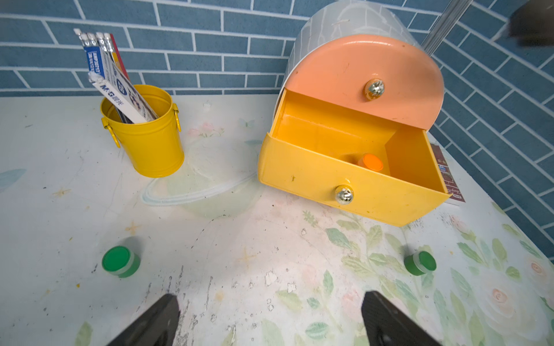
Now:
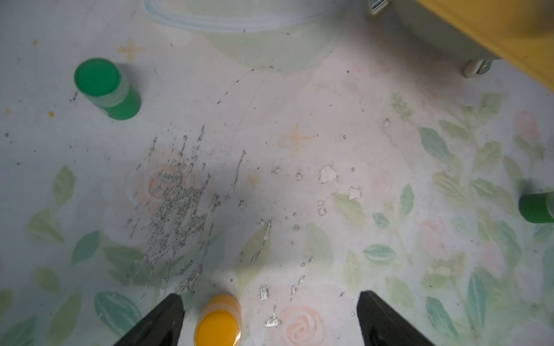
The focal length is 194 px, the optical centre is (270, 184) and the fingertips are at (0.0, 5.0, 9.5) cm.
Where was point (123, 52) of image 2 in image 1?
[128, 230]
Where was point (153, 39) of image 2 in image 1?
[148, 217]
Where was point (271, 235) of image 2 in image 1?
[237, 337]
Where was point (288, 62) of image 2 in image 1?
[234, 209]
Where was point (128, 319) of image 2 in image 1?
out of view
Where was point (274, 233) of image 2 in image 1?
[238, 334]
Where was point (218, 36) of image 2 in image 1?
[189, 204]
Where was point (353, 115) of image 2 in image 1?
[281, 232]
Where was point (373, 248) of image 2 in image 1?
[312, 326]
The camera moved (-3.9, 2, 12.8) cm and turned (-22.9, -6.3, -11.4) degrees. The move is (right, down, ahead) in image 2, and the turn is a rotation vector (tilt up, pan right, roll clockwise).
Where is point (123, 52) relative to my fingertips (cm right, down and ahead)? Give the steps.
In image 1: (128, 230)
Lens distortion: small, but non-square pixels can throw off triangulation
Depth by eye ≈ 18.7 cm
Right of the camera ≈ -14.2 cm
Down from the camera ≈ -12.0 cm
Offset = (right, down, depth) - fingertips = (-14.2, -12.0, 18.7) - (0.0, 5.0, 9.5) = (-14.2, -17.0, 9.2) cm
If I closed now, would that point be between the fingertips? no
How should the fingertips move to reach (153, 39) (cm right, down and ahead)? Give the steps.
In image 1: (148, 217)
Lens distortion: small, but non-square pixels can throw off triangulation
Depth by eye ≈ 19.5 cm
Right of the camera ≈ -11.7 cm
Down from the camera ≈ -13.7 cm
Offset = (right, down, depth) - fingertips = (-11.7, -13.7, 19.5) - (0.0, 5.0, 9.5) = (-11.7, -18.7, 10.0) cm
If I closed now, would that point be between the fingertips? no
